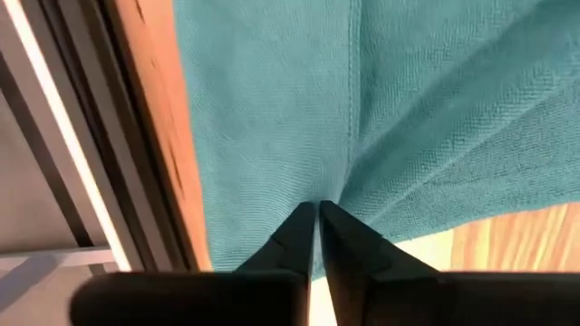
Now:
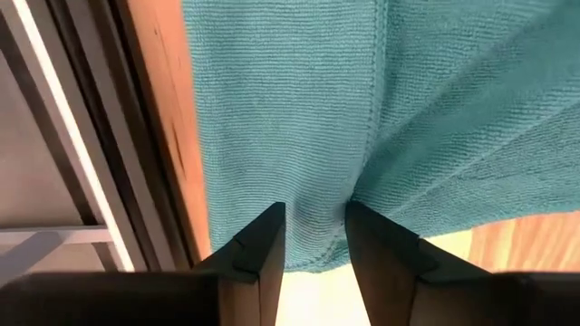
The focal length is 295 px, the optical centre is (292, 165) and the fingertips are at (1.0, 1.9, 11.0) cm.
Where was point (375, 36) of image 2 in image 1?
[350, 61]
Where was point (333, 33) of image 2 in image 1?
[312, 60]
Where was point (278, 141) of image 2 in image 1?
[270, 158]
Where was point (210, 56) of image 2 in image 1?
[204, 85]
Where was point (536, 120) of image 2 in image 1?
[493, 129]
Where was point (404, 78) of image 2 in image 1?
[378, 96]
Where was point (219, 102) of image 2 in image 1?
[214, 125]
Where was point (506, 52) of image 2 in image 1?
[466, 70]
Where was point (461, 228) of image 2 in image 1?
[440, 229]
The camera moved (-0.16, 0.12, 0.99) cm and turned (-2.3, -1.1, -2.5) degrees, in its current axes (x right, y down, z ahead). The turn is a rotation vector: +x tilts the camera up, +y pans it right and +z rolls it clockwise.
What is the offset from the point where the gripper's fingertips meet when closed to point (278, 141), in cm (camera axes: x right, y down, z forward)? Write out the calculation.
Match in image 1: (270, 158)
Lens distortion: small
With the camera's turn undone = (270, 158) rotated by (2.3, 1.1, 2.5) degrees = (276, 145)
Disparity in y = 145 - 141 = 4 px, too small to triangulate
Depth by eye ≈ 11.0 cm
Right of the camera = (x - centre x) · depth / focal length = (278 - 292) · 11.0 / 295 = -0.5 cm
Down from the camera = (y - centre y) · depth / focal length = (141 - 165) · 11.0 / 295 = -0.9 cm
From the fingertips = (right, down, depth) - fingertips = (-0.5, -0.9, 11.0) - (1.0, 1.9, 11.0) = (-1.5, -2.8, 0.0) cm
Is that point where the fingertips would close? no
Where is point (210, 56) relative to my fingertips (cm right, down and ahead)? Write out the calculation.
Match in image 1: (204, 85)
Lens distortion: small
With the camera's turn undone = (204, 85) rotated by (2.3, 1.1, 2.5) degrees = (213, 69)
Disparity in y = 69 - 56 = 13 px
Pixels from centre = 69 - 165 = -96 px
Depth = (focal length · move down - pixels from centre · move ahead) / disparity = (295 · 0.12 - (-96) · 0.99) / 13 = (35.4 - (-95.04)) / 13 = 130.44 / 13 = 10.0 cm
Right of the camera = (x - centre x) · depth / focal length = (210 - 292) · 10.0 / 295 = -2.8 cm
Down from the camera = (y - centre y) · depth / focal length = (56 - 165) · 10.0 / 295 = -3.7 cm
From the fingertips = (right, down, depth) - fingertips = (-2.8, -3.7, 10.0) - (1.0, 1.9, 11.0) = (-3.8, -5.6, -1.0) cm
Is that point where the fingertips would close? no
